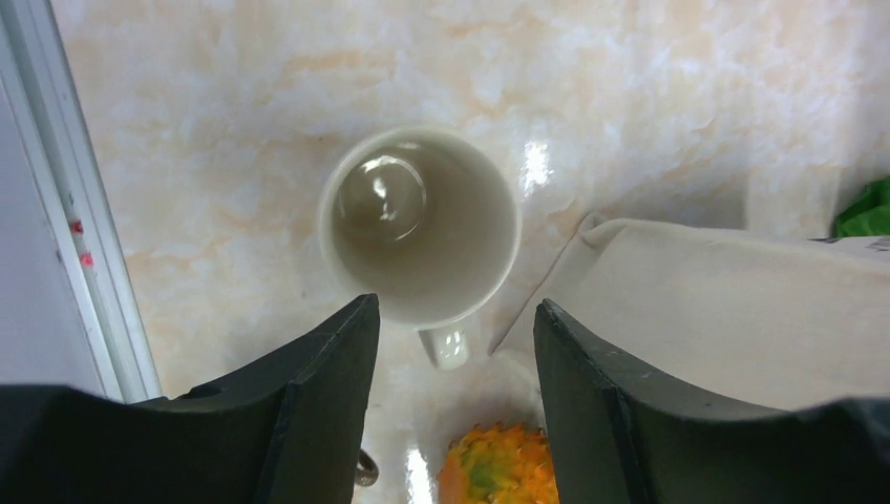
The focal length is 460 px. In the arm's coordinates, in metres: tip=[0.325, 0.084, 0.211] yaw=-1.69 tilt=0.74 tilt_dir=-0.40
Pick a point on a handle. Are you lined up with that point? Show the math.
Handle: pixel (443, 340)
Where the gripper would land if lowered vertically: (389, 235)
Gap right in the picture ~ 0.015 m
Gap up in the picture ~ -0.040 m
Picture right, in the arm's axes = (cos(yaw), sin(yaw)) = (cos(-1.69), sin(-1.69)) = (-0.119, -0.993)
Picture up, in the arm's axes = (-sin(yaw), cos(yaw)) = (0.993, -0.119)
Move = gap right * picture right + gap up * picture up = 0.015 * (-0.119, -0.993) + (-0.040) * (0.993, -0.119) = (-0.042, -0.010) m
Target = tip + move = (0.325, 0.084) + (-0.042, -0.010) = (0.283, 0.074) m
Distance to move = sqrt((-0.042)**2 + (-0.010)**2) = 0.043 m
Lined up (within 0.02 m)? 0.043 >= 0.02, so no
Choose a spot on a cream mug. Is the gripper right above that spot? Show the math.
Cream mug: pixel (418, 209)
Where the gripper would land if lowered vertically: (389, 235)
Gap right in the picture ~ 0.022 m
Gap up in the picture ~ 0.019 m
Picture right, in the arm's axes = (cos(yaw), sin(yaw)) = (cos(-1.69), sin(-1.69)) = (-0.119, -0.993)
Picture up, in the arm's axes = (-sin(yaw), cos(yaw)) = (0.993, -0.119)
Move = gap right * picture right + gap up * picture up = 0.022 * (-0.119, -0.993) + 0.019 * (0.993, -0.119) = (0.016, -0.024) m
Target = tip + move = (0.325, 0.084) + (0.016, -0.024) = (0.341, 0.060) m
Distance to move = sqrt(0.016**2 + (-0.024)**2) = 0.029 m
Lined up (within 0.02 m)? 0.029 >= 0.02, so no
